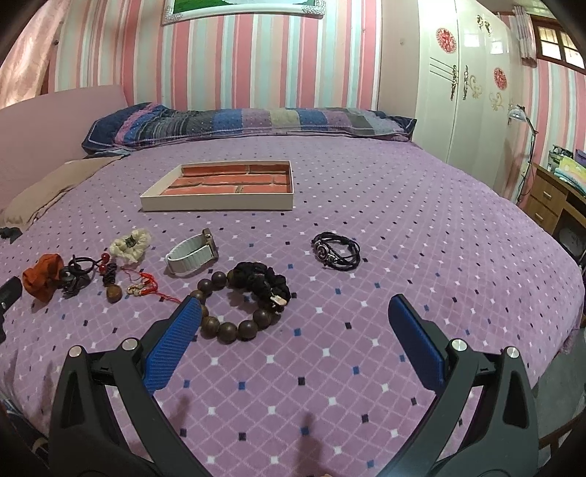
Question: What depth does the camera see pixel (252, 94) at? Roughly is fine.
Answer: About 156 centimeters.

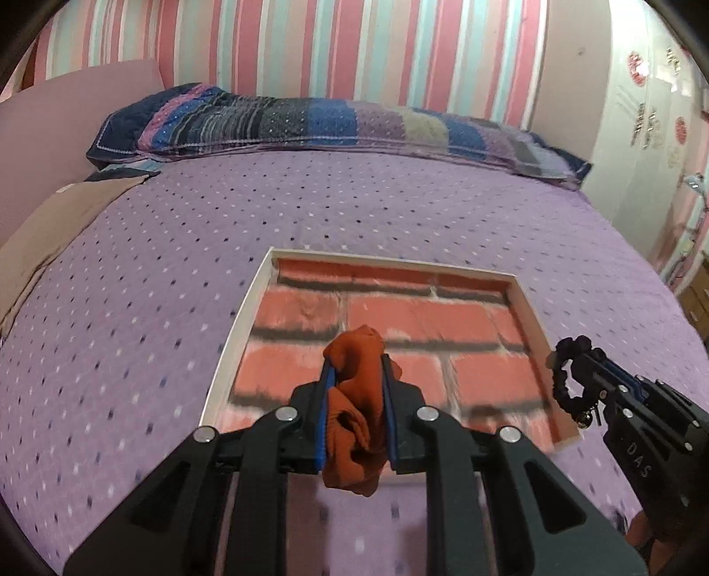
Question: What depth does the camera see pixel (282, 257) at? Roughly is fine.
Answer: About 33 centimeters.

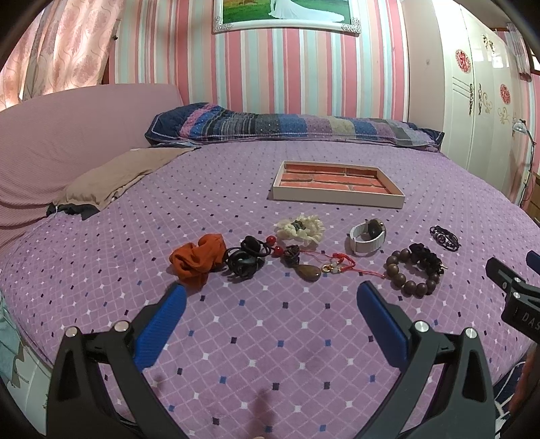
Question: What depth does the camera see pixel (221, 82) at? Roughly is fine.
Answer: About 157 centimeters.

